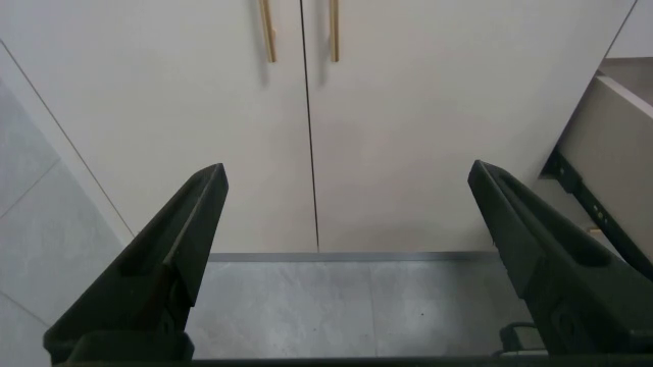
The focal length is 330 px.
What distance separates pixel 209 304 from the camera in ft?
2.430

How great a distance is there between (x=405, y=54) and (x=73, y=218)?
23.10 inches

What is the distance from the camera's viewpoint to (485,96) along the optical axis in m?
0.471

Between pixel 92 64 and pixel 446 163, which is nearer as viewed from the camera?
pixel 92 64

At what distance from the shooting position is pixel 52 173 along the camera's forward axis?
0.518m

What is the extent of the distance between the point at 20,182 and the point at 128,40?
0.262m

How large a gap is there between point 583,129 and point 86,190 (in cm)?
82.5

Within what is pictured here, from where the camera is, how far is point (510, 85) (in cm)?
45.9

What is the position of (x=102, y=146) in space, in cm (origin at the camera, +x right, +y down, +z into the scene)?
(-35.5, -6.5, 53.2)

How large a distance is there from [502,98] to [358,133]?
21.2 cm

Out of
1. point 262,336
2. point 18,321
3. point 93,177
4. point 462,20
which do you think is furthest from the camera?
point 262,336

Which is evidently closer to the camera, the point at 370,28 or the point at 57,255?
the point at 370,28

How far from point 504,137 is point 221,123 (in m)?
0.440

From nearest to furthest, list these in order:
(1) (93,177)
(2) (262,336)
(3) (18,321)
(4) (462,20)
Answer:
(4) (462,20), (3) (18,321), (1) (93,177), (2) (262,336)

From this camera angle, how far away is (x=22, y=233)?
472 millimetres

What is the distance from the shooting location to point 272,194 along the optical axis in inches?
23.83

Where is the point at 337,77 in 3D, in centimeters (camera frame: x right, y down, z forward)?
(1.8, -14.8, 45.2)

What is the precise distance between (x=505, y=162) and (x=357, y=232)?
0.302 m

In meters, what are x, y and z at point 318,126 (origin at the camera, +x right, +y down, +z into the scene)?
(-0.007, -0.091, 0.505)

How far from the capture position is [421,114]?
0.492 m

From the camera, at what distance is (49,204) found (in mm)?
513

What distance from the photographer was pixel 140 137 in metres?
0.520

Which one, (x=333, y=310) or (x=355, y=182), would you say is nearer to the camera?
(x=355, y=182)
